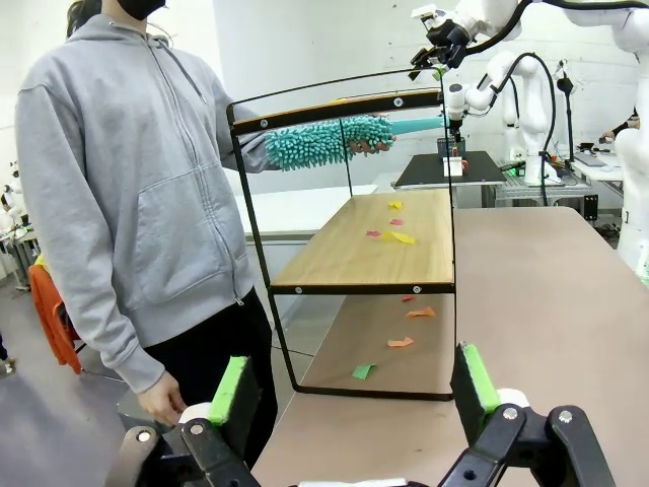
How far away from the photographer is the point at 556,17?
7.879ft

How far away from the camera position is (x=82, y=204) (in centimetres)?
43.0

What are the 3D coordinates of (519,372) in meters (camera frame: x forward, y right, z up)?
(0.411, 0.250, -0.159)

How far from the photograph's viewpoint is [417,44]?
282.9cm

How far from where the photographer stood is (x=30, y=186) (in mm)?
384

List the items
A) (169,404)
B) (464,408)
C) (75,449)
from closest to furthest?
(464,408), (169,404), (75,449)

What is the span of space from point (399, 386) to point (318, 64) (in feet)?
10.729

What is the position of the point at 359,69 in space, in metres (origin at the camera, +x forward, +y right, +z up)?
(3.058, 0.307, 1.634)

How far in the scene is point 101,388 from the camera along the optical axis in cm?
173.2

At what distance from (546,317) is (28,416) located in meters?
2.462

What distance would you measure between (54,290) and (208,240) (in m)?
1.727

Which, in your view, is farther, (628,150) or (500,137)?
(500,137)

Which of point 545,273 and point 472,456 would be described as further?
point 545,273

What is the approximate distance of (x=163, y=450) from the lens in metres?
0.087

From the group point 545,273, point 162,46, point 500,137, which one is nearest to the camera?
point 162,46

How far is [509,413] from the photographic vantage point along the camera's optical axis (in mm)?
86

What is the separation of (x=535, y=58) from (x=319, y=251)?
1758mm

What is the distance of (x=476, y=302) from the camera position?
22.97 inches

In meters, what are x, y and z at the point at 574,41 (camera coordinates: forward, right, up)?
(2.444, 2.312, 1.937)

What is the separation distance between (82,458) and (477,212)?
6.302 ft

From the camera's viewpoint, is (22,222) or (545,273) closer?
(545,273)

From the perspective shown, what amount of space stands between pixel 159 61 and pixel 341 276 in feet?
1.638

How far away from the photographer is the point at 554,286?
0.577m
